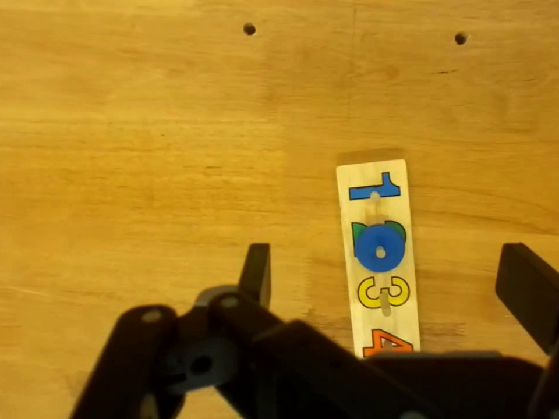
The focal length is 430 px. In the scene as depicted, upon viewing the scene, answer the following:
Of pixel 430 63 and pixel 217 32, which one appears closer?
pixel 430 63

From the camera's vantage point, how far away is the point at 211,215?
1.186ft

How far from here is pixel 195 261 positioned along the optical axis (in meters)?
0.370

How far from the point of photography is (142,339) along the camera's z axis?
0.325 ft

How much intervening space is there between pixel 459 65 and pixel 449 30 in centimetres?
2.6

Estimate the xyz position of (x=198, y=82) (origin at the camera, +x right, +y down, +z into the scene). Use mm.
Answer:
(-64, -101, 347)

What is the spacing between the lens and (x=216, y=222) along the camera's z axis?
1.187 ft

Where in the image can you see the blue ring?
(368,249)

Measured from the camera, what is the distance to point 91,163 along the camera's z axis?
37.2cm

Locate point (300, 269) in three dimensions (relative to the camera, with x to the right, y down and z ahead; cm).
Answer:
(1.8, 5.0, 35.6)

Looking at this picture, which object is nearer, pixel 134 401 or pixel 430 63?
pixel 134 401

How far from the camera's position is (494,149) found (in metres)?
0.316

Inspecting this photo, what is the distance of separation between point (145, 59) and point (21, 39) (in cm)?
10.6

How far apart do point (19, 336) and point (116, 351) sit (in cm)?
38.4

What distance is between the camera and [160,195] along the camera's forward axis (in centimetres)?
36.6

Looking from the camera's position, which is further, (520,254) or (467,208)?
(467,208)

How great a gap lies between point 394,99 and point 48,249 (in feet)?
1.056

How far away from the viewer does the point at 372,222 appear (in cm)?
33.5
